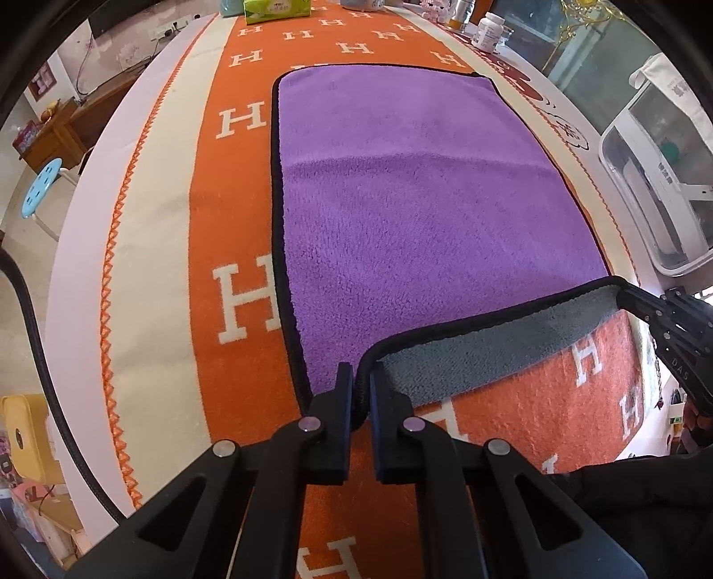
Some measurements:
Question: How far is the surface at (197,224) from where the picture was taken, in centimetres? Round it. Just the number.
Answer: 16

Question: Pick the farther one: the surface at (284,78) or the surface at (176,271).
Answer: surface at (284,78)

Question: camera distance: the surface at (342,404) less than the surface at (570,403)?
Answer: yes

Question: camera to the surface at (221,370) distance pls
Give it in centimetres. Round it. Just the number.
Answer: 13

